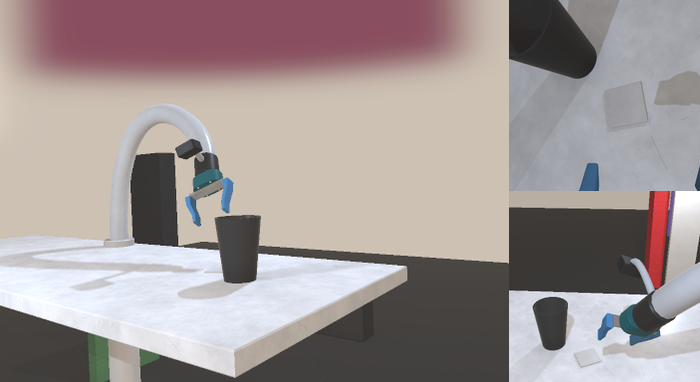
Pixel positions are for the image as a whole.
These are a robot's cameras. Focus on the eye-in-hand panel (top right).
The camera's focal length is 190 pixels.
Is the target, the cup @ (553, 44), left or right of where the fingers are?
Left
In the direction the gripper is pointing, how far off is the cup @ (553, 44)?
About 3.9 in
